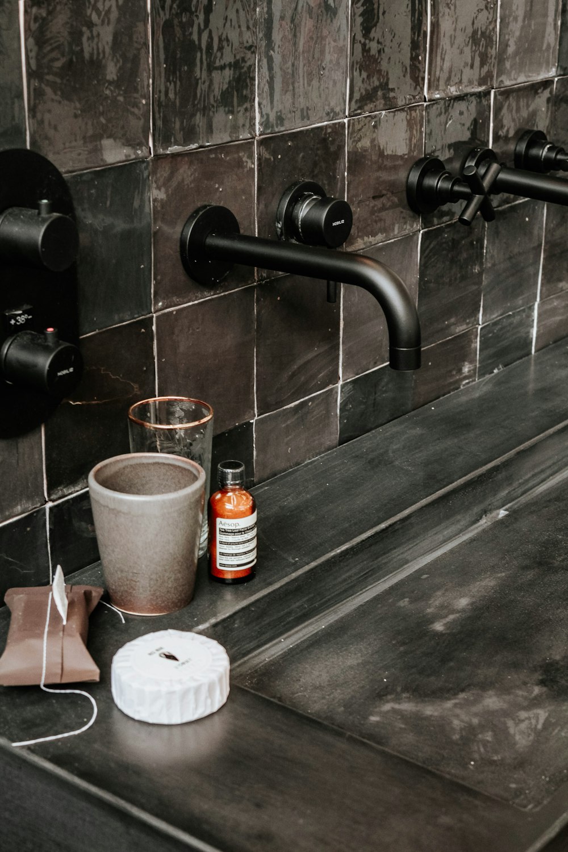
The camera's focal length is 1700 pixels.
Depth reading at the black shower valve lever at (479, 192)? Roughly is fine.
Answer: 1.5 metres
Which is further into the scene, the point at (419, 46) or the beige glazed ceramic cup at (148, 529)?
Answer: The point at (419, 46)
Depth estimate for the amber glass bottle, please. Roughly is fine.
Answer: 1.3 metres
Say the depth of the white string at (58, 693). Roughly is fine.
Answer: 1.2 metres
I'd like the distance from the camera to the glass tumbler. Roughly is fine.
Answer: 1.3 metres
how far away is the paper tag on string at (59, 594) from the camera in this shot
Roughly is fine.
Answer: 1.2 metres
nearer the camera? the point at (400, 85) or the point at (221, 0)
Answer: The point at (221, 0)
